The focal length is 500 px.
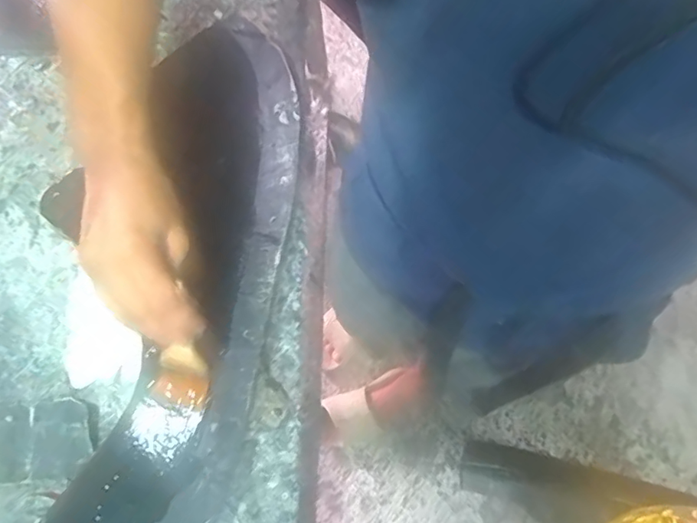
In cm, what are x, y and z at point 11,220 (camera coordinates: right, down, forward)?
(-36.3, -4.4, 53.1)

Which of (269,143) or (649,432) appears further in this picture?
(649,432)

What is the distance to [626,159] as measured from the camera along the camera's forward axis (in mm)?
255

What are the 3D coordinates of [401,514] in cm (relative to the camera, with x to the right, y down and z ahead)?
(12.1, 57.4, 112.9)

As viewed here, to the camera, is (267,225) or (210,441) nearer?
(210,441)

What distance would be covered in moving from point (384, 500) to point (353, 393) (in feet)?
0.825

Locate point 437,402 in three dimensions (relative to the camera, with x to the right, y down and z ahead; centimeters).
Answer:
(21.5, 34.2, 120.6)

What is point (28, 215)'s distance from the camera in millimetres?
530

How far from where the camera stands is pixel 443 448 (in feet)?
3.879

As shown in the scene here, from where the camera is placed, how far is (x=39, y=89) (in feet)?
1.911

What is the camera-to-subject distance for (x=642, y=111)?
23.2 centimetres

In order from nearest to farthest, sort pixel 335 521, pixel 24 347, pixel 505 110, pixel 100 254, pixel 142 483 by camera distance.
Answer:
pixel 505 110
pixel 100 254
pixel 142 483
pixel 24 347
pixel 335 521

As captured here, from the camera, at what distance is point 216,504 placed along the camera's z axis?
411 millimetres

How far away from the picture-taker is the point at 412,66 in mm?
298

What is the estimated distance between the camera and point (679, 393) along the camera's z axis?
1.246m

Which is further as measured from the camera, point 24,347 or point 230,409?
point 24,347

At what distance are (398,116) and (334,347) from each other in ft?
2.915

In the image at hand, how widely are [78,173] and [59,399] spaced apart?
8.72 inches

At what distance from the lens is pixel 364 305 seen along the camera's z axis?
2.066ft

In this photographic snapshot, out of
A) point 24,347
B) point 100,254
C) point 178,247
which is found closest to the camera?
point 100,254

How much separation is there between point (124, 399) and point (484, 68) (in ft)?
1.428

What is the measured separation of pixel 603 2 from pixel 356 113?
1.281m

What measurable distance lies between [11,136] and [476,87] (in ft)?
1.780
